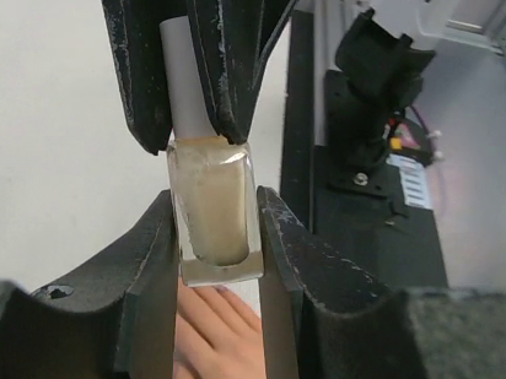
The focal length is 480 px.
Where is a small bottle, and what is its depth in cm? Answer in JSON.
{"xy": [210, 169], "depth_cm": 11.1}
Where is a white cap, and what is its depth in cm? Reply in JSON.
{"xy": [186, 92], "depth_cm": 11.6}
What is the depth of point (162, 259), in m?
0.10
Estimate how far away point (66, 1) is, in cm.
65.3
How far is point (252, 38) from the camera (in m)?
0.12
